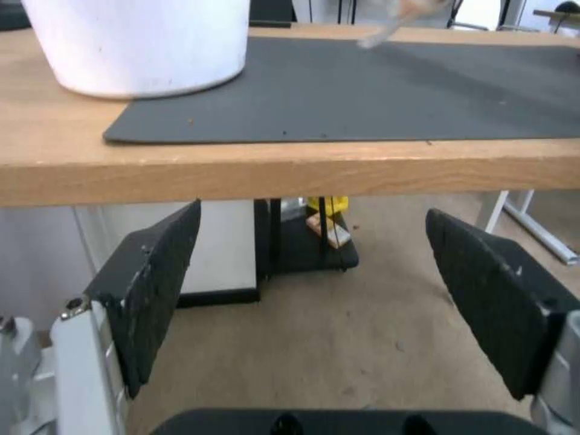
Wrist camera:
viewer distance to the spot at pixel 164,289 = 98mm
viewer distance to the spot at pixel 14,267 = 927mm
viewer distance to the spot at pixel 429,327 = 1131mm
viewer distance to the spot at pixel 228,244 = 1082mm
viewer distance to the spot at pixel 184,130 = 224mm
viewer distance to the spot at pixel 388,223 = 1603mm
